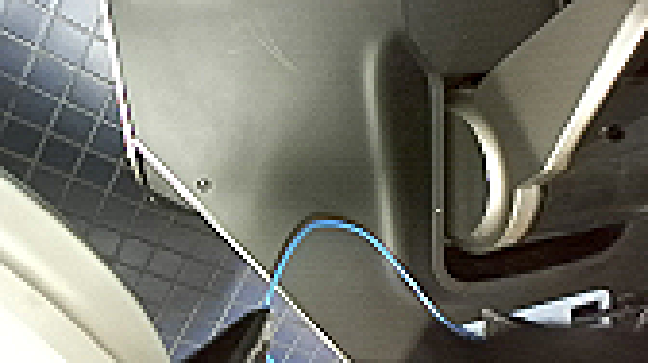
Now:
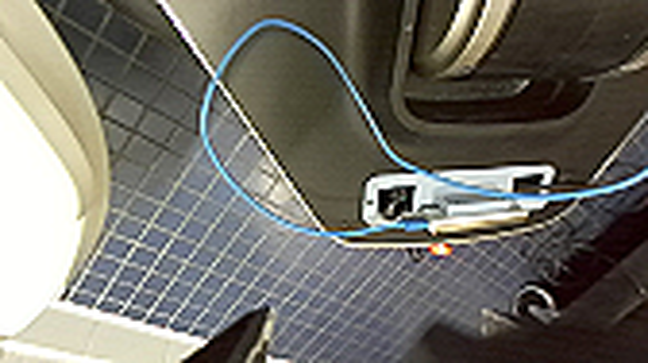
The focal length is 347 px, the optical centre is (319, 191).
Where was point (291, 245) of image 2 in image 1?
out of view
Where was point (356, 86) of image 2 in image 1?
[399, 261]
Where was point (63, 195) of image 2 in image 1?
out of view
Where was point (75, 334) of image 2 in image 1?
out of view
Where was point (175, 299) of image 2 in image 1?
out of view
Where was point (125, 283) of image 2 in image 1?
out of view
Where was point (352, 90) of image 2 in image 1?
[396, 265]
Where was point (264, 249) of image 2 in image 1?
out of view
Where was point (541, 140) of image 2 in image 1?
[588, 269]
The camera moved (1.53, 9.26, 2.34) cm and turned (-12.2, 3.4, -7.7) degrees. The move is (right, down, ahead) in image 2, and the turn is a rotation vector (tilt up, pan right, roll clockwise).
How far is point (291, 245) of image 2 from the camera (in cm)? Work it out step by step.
Match in image 1: out of view, so can't triangulate
Estimated depth ≈ 78.6 cm
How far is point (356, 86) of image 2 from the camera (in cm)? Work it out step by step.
Match in image 1: (399, 261)
Lens distortion: small
Corrected for the turn = (399, 261) rotated by (12.2, -3.4, 7.7) degrees = (371, 194)
Disparity in y = 194 − 86 = 108 px
Pixels from centre = 194 − 191 = 3 px
Depth = (focal length × move down − pixels from centre × move ahead) ÷ disparity = (347 × 9.26 − 3 × 2.34) ÷ 108 = (3213.22 − 7.02) ÷ 108 = 3206.2 ÷ 108 = 29.7 cm
